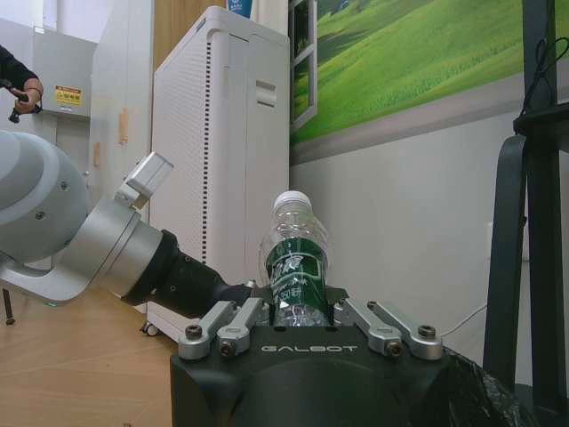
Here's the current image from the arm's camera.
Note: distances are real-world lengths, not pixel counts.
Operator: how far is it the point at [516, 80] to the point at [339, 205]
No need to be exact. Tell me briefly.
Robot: Straight line: 62 cm.
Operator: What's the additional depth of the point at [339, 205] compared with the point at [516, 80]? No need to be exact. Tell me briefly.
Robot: Around 45 cm deeper.
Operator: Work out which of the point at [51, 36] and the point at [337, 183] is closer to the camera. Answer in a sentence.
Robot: The point at [337, 183] is nearer the lens.
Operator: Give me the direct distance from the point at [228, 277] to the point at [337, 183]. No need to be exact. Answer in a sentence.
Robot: I get 53 cm.
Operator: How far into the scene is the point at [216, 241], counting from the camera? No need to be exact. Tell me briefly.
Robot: 97 cm or so.
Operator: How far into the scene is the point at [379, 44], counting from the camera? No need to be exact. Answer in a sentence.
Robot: The camera is 111 cm from the point at [379, 44].
